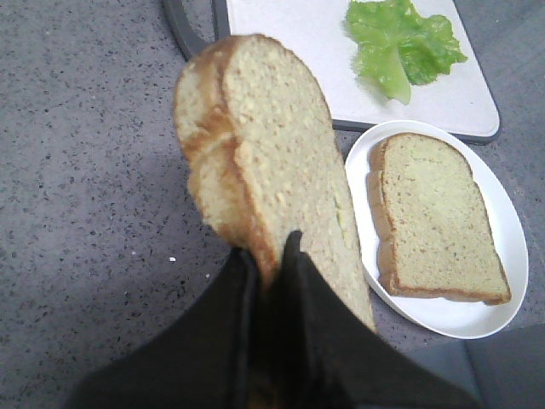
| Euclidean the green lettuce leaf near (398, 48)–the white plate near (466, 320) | 25.9 cm |
